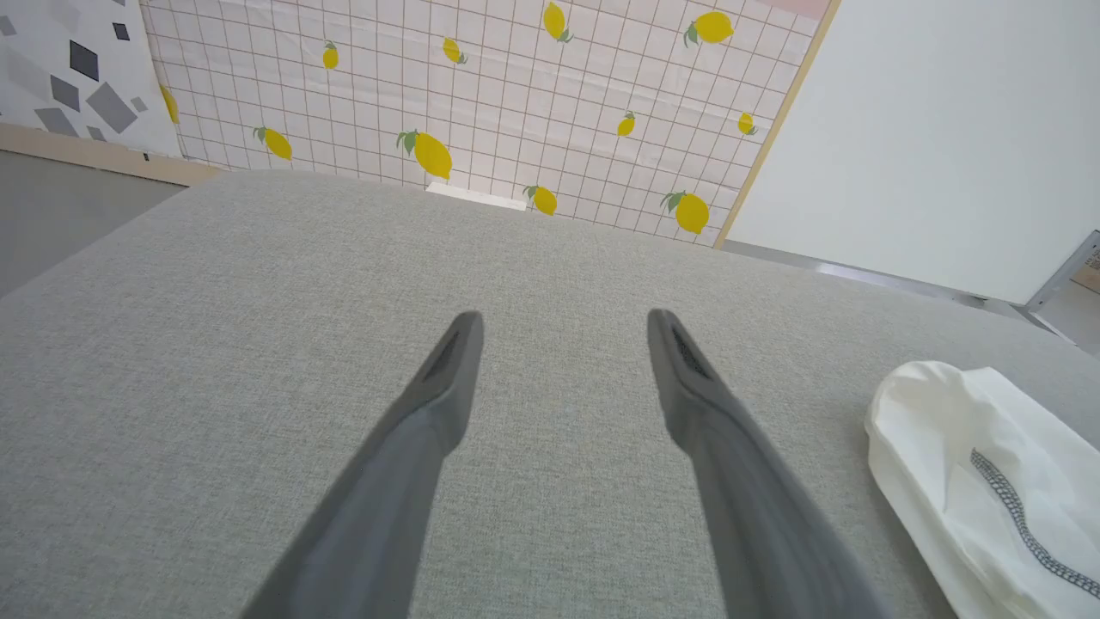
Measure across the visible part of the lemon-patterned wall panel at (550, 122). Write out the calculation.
Physical size ≈ 126.7 cm
Opposite edges: (180, 122), (773, 122)
Size in the image = 773 - 180 = 593 px
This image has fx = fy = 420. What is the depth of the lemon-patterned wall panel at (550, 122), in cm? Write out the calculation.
Depth = focal length · physical size / size in the image = 420 · 126.7 / 593 = 89.7 cm
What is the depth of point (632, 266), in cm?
39.1
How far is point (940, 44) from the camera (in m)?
0.874
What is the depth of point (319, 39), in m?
0.788
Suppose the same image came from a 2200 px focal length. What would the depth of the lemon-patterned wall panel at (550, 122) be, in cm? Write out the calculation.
Depth = focal length · physical size / size in the image = 2200 · 126.7 / 593 = 470.1 cm
